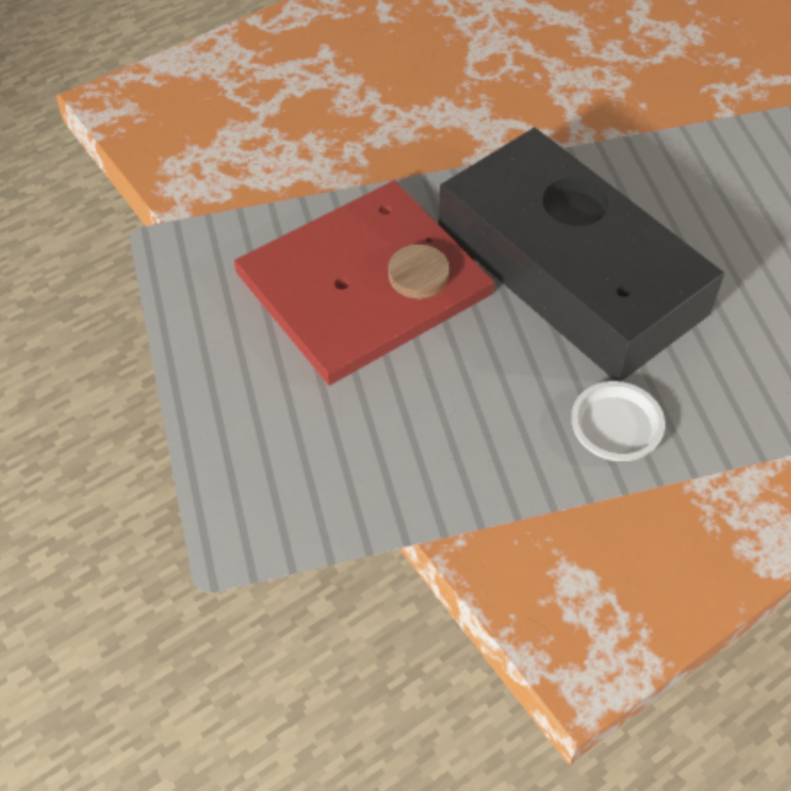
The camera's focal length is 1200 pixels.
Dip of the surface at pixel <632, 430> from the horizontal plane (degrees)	0 deg
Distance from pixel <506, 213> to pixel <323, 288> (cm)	13.1cm
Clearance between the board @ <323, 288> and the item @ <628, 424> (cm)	10.0cm
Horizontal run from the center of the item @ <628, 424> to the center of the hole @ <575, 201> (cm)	15.3cm
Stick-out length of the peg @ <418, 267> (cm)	0.8cm
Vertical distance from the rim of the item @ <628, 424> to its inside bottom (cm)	0.7cm
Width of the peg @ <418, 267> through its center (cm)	4.0cm
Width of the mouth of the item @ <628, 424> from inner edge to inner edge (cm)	5.0cm
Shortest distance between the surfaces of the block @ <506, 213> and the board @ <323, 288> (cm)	0.5cm
